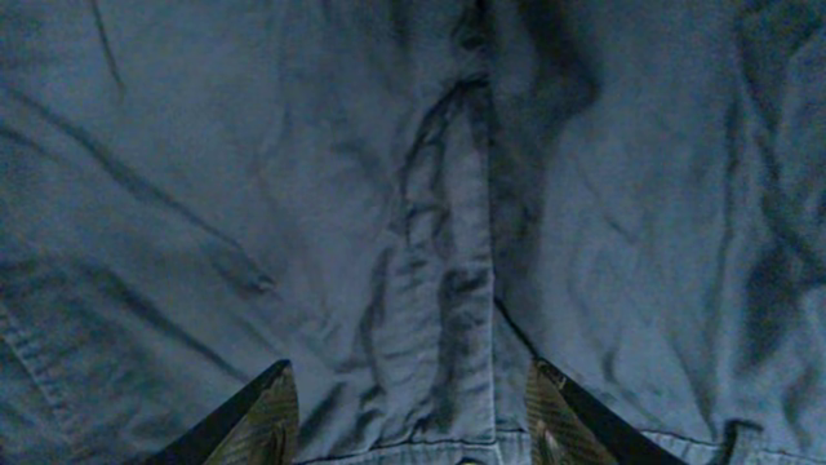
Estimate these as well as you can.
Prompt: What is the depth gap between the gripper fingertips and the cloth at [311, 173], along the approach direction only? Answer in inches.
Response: 4.2 inches.

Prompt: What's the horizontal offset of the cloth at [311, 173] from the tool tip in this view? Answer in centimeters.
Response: Left 4.5 centimeters.

